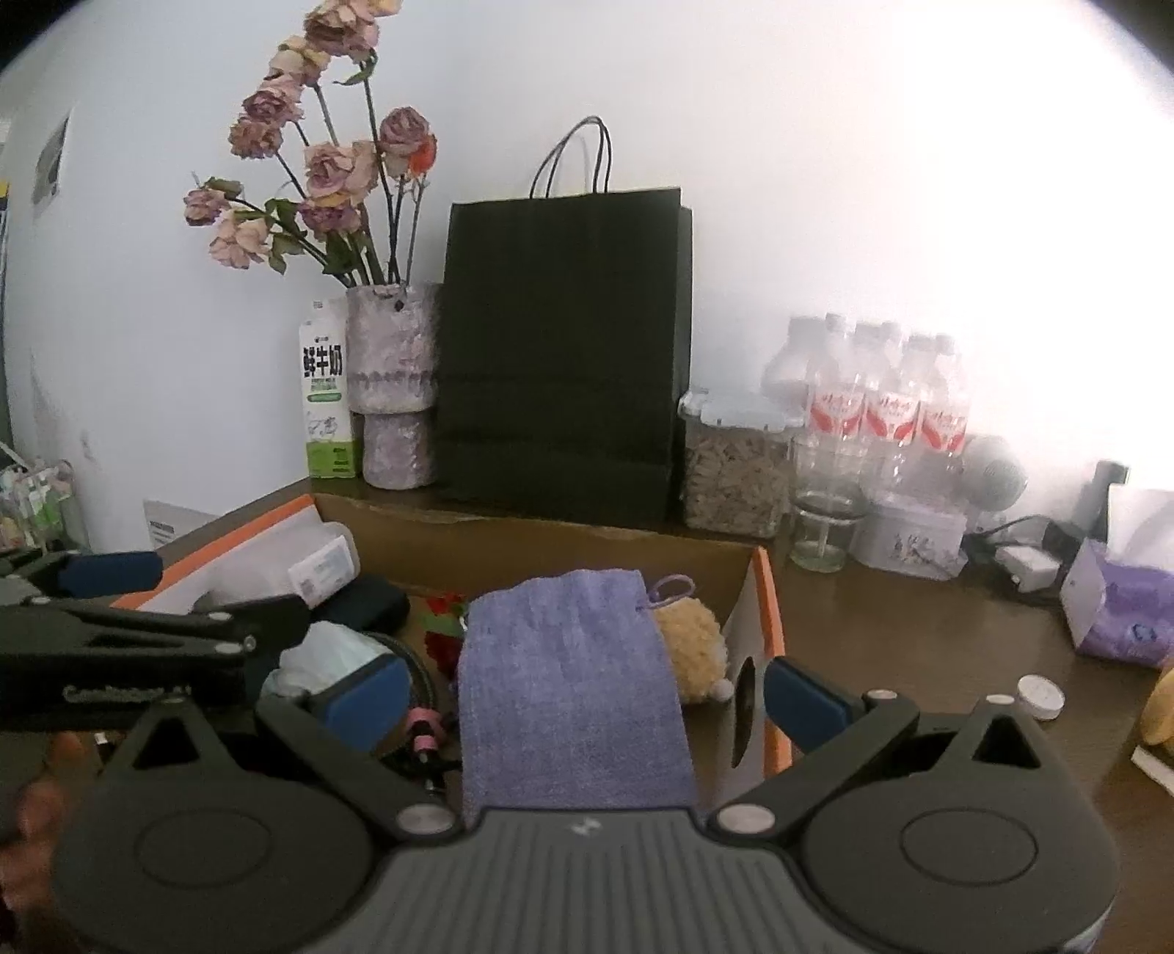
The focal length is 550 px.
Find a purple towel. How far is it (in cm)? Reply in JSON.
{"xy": [569, 687], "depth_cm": 23.0}
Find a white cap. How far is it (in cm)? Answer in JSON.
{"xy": [1041, 697], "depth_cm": 26.0}
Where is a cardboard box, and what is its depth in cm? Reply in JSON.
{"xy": [430, 551], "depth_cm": 37.4}
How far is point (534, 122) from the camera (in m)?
0.519
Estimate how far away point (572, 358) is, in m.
0.505
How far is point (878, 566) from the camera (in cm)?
46.1
